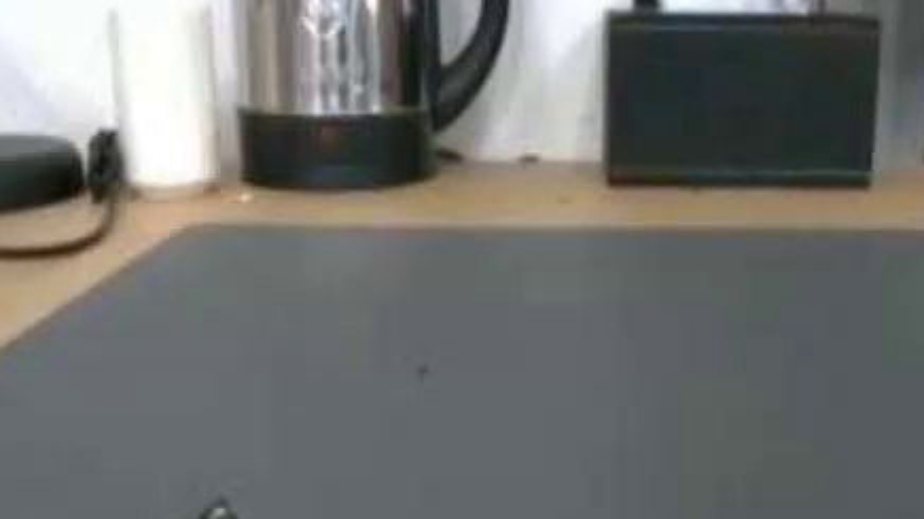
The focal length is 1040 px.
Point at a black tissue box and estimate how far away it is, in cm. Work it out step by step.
Pixel: (721, 100)
Edges: (607, 97), (876, 102)
Size in pixels = sqrt((876 - 607)^2 + (102 - 97)^2) = 269 px
Physical size: about 19.7 cm
Distance from the camera = focal length * physical size / size in pixels = 1040 * 19.7 / 269 = 76.2 cm
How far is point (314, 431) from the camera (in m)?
0.345
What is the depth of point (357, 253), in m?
0.565
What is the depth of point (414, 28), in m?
0.756
